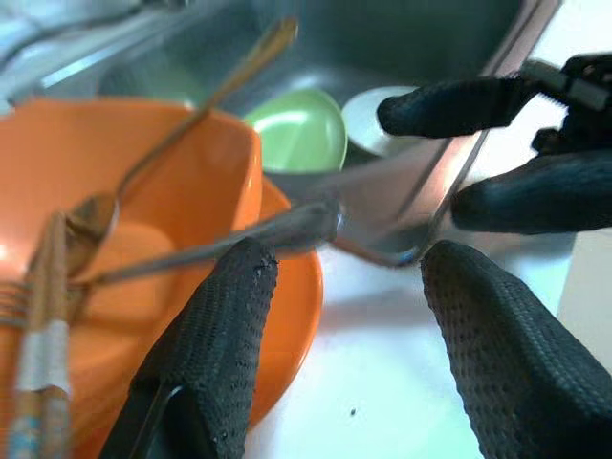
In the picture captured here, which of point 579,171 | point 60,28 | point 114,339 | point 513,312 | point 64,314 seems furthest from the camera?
point 60,28

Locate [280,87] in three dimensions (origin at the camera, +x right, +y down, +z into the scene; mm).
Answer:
(-46, -236, 641)

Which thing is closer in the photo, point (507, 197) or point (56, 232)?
point (507, 197)

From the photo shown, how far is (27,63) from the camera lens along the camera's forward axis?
41.1 cm

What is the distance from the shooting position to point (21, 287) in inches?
8.07

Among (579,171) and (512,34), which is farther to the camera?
(512,34)

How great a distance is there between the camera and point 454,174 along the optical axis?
0.782 feet

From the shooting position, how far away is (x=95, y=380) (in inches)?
6.75

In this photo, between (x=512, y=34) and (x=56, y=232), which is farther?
(x=512, y=34)

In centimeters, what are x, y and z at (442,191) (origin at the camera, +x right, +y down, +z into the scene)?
(8.1, -2.2, 23.2)

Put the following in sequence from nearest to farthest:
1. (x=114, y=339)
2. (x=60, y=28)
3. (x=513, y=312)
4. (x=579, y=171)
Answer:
(x=513, y=312)
(x=579, y=171)
(x=114, y=339)
(x=60, y=28)

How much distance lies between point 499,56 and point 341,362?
12.52 inches

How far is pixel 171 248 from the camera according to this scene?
218 millimetres

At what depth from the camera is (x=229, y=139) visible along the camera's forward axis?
19.1 cm

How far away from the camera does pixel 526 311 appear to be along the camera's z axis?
6.7 cm

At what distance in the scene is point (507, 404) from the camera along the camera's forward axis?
63mm

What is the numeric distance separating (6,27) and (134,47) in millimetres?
134

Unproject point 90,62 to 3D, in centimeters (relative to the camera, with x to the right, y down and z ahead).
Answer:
(-23.2, -17.7, 40.6)

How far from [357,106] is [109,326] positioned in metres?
0.424

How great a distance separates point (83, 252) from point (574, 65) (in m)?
0.261

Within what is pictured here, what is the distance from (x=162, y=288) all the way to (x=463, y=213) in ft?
0.494

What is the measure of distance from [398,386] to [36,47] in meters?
0.516

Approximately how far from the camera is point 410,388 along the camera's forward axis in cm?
16.7
